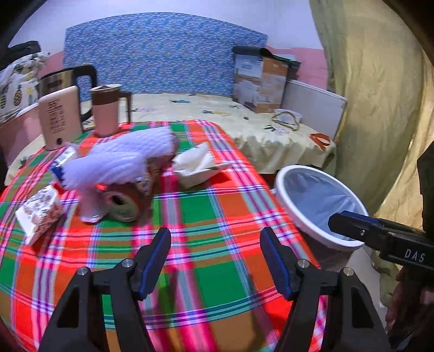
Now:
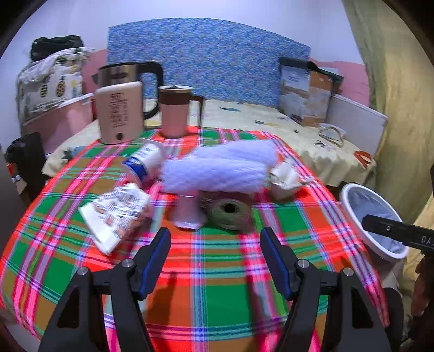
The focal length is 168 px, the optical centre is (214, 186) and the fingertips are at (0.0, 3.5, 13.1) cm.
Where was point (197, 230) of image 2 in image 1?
[98, 223]
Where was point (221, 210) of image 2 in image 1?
[111, 203]
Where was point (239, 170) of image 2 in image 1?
[112, 162]
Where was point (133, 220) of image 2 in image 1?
[45, 217]
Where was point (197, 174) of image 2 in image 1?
[82, 171]
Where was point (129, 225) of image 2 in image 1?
[42, 221]
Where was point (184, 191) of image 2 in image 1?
[77, 188]
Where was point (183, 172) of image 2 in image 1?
[75, 170]
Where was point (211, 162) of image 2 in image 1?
[93, 157]
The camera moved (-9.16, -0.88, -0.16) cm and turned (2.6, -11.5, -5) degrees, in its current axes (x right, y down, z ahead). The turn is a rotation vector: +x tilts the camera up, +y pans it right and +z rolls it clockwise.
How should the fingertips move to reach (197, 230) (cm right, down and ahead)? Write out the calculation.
In image 1: (98, 223)
Lens distortion: too large to triangulate
Depth ≈ 19.1 cm
Right of the camera = (x - centre x) × depth / focal length = (197 - 214) × 19.1 / 168 = -1.9 cm
Down from the camera = (y - centre y) × depth / focal length = (230 - 186) × 19.1 / 168 = 5.0 cm
Offset = (right, down, depth) - fingertips = (-1.9, 5.0, 19.1) - (0.0, 3.5, 13.1) = (-1.9, 1.5, 6.0) cm
Between the fingers? no
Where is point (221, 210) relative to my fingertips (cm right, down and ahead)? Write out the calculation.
In image 1: (111, 203)
Lens distortion: too large to triangulate
Depth ≈ 18.7 cm
Right of the camera = (x - centre x) × depth / focal length = (221 - 214) × 18.7 / 168 = 0.8 cm
Down from the camera = (y - centre y) × depth / focal length = (210 - 186) × 18.7 / 168 = 2.7 cm
Offset = (right, down, depth) - fingertips = (0.8, 2.7, 18.7) - (0.0, 3.5, 13.1) = (0.8, -0.8, 5.6) cm
Between the fingers? no
